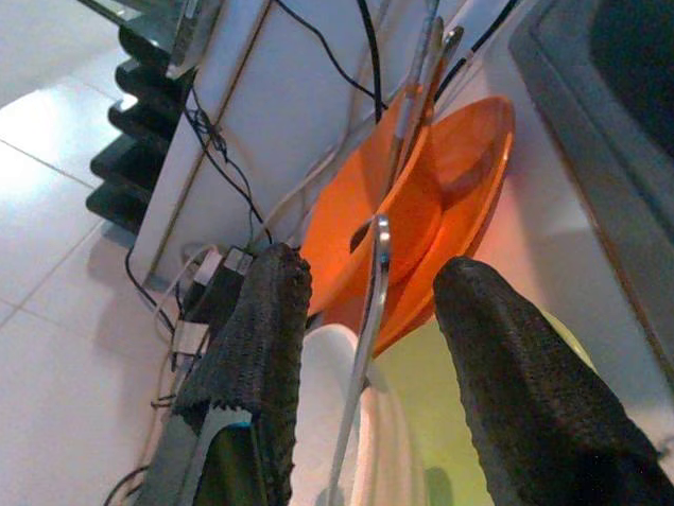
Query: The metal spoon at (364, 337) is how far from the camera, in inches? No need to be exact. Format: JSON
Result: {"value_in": 5}
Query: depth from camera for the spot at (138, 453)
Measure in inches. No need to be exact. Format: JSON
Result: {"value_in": 23}
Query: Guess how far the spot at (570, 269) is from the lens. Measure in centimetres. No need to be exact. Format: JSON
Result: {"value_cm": 17}
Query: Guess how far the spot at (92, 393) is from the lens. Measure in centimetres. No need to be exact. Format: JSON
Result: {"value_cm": 61}
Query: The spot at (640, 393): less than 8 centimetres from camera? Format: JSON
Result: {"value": false}
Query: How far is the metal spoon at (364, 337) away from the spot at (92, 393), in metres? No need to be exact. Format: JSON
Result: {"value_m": 0.63}
